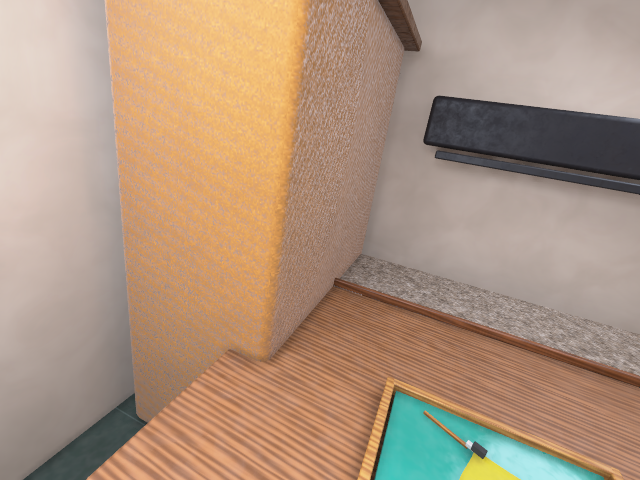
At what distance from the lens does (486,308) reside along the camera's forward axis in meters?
1.85

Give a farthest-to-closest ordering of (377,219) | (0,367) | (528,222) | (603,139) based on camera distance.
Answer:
(377,219) → (528,222) → (603,139) → (0,367)

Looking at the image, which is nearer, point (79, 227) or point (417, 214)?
point (79, 227)

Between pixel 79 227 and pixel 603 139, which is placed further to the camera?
pixel 603 139

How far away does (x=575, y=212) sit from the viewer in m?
1.97

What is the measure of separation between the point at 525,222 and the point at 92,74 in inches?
95.83

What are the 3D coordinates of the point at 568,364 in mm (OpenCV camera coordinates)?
(1151, 576, 1465)

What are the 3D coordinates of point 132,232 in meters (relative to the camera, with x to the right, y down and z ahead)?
(-0.751, -0.030, 1.267)

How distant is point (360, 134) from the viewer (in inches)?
60.30

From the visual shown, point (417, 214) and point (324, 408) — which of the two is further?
point (417, 214)

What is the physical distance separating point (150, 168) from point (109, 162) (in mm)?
340

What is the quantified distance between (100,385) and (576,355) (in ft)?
7.53

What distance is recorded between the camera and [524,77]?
1882 millimetres

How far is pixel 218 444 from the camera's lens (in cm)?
88.1

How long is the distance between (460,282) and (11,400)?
7.731 feet

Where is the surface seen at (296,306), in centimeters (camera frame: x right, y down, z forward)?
(-9.9, 28.1, 133.6)

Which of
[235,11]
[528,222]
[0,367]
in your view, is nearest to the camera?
[235,11]

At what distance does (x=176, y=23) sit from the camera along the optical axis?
0.94 m

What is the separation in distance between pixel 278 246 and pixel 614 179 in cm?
206.6

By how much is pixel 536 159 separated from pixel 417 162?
699mm

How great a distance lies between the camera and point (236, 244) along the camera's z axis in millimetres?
1080

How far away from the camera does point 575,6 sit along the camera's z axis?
1.72 m

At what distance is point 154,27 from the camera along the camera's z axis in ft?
3.18
